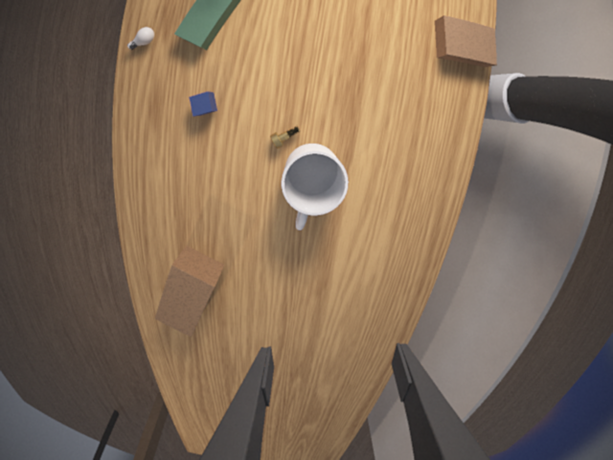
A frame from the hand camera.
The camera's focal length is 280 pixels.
[request] the box at pixel (188, 289) vs the block at pixel (205, 21), which is further away
Format: JSON
[reply] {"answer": "box"}
[request] What is the depth value of the mug at pixel (313, 181) (centimetres)? Format: JSON
[reply] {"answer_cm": 42.3}
[request] Depth estimate for the cube at pixel (203, 103), please. Give it in centimetres. Format: JSON
[reply] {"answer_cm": 34.7}
[request] From this vantage point, how far off is the bulb at pixel (142, 38) (centimetres)? Format: JSON
[reply] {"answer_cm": 30.1}
[request] Pixel (376, 279) farther than the bolt at pixel (283, 136) by (centimetres)? Format: JSON
[reply] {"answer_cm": 11.9}
[request] distance from camera to pixel (505, 313) (centimetres)? Format: JSON
[reply] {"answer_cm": 49.9}
[request] Pixel (42, 161) vs pixel (254, 397): is the first one nearer the camera? Format: JSON
[reply] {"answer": false}
[request] Say the depth of pixel (368, 408). Give it in centimetres. Format: JSON
[reply] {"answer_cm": 68.7}
